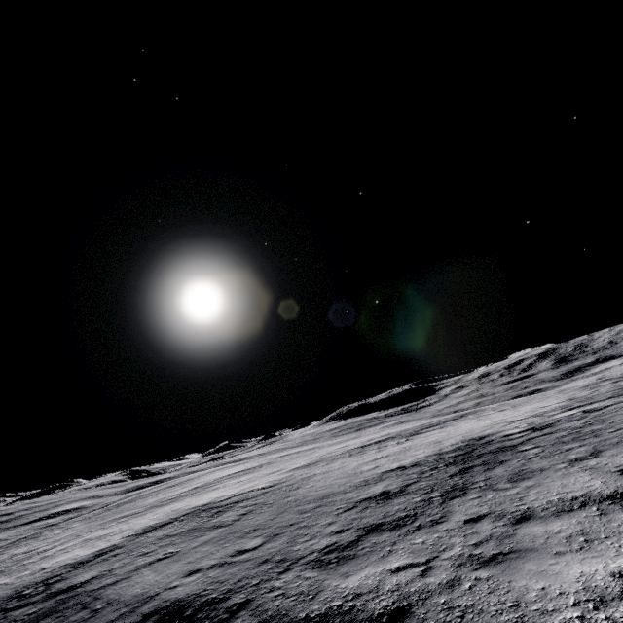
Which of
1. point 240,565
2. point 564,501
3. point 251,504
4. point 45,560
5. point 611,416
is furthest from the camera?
point 45,560

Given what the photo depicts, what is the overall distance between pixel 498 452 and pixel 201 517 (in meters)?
16.7

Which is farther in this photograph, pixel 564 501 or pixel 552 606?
pixel 564 501

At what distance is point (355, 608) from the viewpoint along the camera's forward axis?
6.05 metres

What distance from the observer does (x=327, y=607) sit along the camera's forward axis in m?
6.36

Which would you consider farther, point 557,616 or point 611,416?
point 611,416

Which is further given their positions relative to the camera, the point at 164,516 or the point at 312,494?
the point at 164,516

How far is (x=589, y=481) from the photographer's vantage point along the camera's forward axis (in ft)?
26.5

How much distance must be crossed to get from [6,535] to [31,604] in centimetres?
6734

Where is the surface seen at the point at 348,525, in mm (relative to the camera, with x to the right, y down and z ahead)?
(1244, 7090, 10336)

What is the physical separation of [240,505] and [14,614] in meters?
9.70

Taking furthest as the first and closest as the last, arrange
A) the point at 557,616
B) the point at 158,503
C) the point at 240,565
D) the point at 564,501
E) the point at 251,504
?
the point at 158,503 > the point at 251,504 > the point at 240,565 > the point at 564,501 > the point at 557,616

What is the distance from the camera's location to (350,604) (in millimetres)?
6242

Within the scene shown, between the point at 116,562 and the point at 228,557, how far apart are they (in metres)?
8.03

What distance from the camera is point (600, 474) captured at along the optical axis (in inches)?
325

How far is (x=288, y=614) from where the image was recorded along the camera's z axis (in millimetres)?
6617

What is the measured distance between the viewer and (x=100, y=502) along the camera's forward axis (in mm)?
71625

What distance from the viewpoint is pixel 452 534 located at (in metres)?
7.62

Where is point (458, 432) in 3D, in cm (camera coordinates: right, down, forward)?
(994, 817, 2100)

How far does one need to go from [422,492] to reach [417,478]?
1.87 meters

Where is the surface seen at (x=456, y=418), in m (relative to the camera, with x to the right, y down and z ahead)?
(15.04, 11.09, 32.41)

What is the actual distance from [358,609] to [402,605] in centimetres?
88

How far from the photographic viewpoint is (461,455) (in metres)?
14.4
